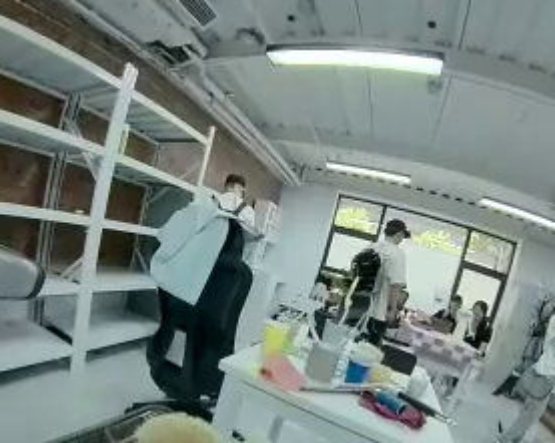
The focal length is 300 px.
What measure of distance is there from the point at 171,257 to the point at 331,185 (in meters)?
4.500

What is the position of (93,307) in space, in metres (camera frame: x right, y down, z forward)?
(-1.590, 0.686, 2.224)

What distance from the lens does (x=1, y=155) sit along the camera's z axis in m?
1.485

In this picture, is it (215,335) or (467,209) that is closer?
(215,335)

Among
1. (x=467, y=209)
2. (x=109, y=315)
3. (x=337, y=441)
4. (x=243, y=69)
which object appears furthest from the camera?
(x=467, y=209)

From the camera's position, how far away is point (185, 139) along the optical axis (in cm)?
259.4

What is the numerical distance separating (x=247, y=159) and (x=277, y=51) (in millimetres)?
2418

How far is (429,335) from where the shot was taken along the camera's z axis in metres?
2.218

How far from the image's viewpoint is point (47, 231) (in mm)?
1793

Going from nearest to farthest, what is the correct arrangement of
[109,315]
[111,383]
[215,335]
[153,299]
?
[215,335], [111,383], [109,315], [153,299]

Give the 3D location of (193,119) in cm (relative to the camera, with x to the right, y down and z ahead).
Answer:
(-88.8, -116.0, 333.5)

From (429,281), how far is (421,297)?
0.296m

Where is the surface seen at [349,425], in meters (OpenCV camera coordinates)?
(0.177, 0.430, 0.563)

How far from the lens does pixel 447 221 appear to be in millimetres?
4954

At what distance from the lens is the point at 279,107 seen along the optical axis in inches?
153.52

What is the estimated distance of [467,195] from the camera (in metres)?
4.567

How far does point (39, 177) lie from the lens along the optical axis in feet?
5.773

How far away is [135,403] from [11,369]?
81.0 cm

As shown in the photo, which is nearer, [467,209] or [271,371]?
[271,371]

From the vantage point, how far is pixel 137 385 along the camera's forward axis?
1.566m

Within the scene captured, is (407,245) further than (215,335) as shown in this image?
Yes

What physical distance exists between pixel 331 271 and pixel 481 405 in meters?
2.985

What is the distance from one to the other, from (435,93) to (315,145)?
1768mm
